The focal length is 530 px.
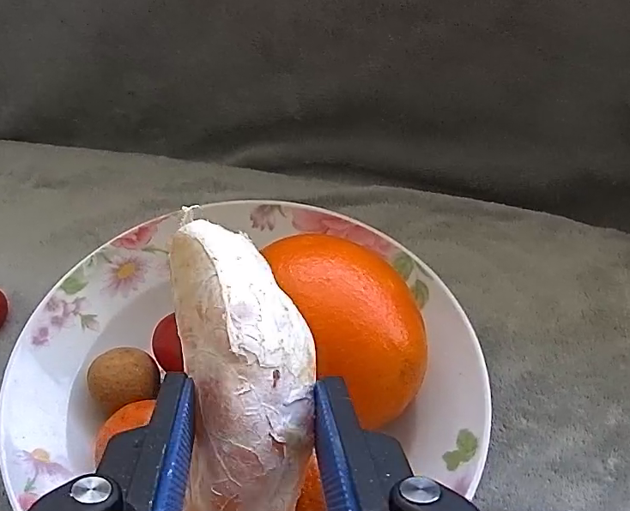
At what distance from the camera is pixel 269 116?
0.300 meters

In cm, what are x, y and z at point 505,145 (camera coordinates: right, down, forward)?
(10.6, -6.0, 27.5)

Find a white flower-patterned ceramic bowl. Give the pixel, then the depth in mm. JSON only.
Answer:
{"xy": [460, 393], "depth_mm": 181}

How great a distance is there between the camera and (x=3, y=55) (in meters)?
0.295

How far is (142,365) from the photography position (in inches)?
7.40

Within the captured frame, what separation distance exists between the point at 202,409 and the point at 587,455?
0.541 ft

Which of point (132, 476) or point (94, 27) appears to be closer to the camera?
point (132, 476)

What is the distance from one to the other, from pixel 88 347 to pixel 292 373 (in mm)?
126

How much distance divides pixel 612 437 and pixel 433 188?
16.9 centimetres

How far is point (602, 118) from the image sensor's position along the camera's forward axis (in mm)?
246

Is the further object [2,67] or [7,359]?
[2,67]

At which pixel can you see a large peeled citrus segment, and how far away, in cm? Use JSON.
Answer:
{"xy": [241, 393], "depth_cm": 10.8}

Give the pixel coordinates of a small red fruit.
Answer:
[166, 341]

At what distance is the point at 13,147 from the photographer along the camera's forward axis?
1.048 feet

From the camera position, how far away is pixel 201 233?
12.7 cm

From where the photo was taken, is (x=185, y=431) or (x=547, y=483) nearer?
(x=185, y=431)

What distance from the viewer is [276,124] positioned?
0.995ft

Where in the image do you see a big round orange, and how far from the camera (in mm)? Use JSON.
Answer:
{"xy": [357, 328], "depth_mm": 160}

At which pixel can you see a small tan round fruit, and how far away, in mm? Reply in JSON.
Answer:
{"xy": [123, 380], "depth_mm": 182}

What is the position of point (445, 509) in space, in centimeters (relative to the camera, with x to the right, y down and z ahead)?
(2.1, 3.9, 7.5)

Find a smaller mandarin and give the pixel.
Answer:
(130,423)

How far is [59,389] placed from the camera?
0.611ft

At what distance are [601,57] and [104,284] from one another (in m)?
0.258
